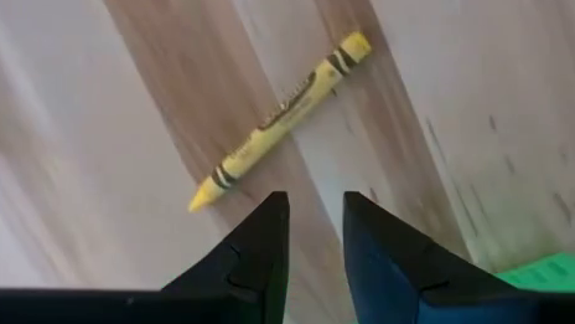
Input: camera to the spot at x=47, y=299 distance pls
In cm, please. Reply in plain English.
Output: Estimated at 3.5 cm.
Input: Need the farther of the spot at x=472, y=37 and the spot at x=218, y=194 from the camera. Reply in plain English.
Output: The spot at x=218, y=194 is deeper.
Input: Tell which is farther away: the spot at x=324, y=255 or the spot at x=367, y=31. Reply in plain English.
Output: My answer is the spot at x=324, y=255.
